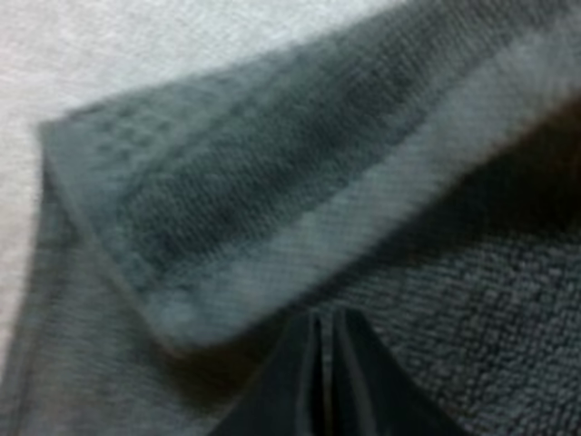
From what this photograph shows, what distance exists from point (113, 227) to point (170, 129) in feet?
0.10

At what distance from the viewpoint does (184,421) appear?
0.14 metres

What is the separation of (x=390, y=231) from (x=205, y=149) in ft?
0.17

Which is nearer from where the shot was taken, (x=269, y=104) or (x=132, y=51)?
(x=269, y=104)

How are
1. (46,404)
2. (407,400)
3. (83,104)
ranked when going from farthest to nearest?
(83,104), (46,404), (407,400)

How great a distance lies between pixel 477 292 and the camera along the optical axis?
121 mm

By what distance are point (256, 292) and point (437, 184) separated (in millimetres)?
49

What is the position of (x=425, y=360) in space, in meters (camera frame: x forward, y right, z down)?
(0.119, 0.028, 0.029)

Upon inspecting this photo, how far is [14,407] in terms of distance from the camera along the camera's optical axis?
0.15 m

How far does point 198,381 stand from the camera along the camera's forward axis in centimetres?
13.9

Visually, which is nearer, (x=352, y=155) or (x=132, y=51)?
(x=352, y=155)

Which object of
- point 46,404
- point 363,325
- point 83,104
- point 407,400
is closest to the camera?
point 407,400

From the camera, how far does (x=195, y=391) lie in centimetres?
14.0

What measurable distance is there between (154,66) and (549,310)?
0.420ft

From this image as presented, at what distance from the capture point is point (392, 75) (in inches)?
5.35

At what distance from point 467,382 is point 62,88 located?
15.5cm

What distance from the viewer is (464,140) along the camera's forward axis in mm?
128

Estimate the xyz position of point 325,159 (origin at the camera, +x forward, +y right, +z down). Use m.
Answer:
(0.137, 0.007, -0.017)

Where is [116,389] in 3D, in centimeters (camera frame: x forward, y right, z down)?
(14.6, -4.7, 4.3)

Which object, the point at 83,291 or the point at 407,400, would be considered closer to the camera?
the point at 407,400

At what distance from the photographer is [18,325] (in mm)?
162

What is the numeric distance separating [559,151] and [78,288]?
0.13m

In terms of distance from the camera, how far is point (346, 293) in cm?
12.6
